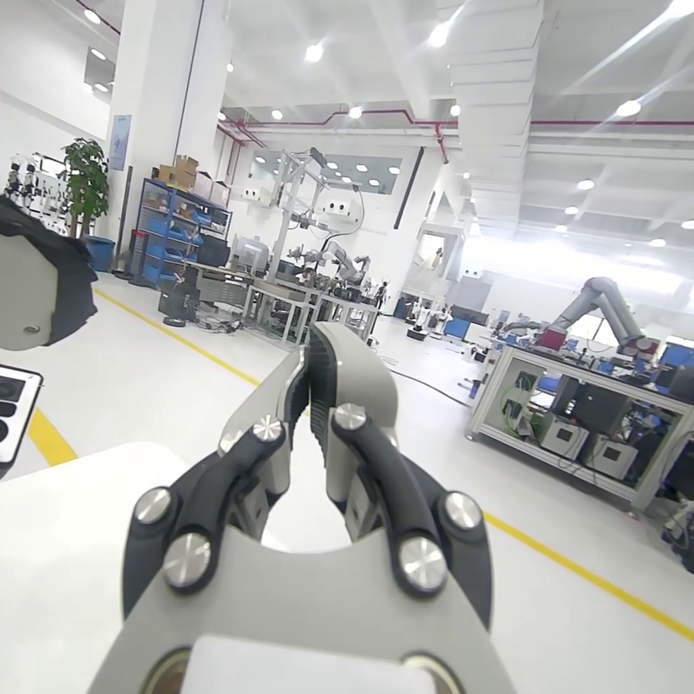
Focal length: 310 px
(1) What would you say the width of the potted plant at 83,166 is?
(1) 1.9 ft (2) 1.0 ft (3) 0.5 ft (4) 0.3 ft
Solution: (1)
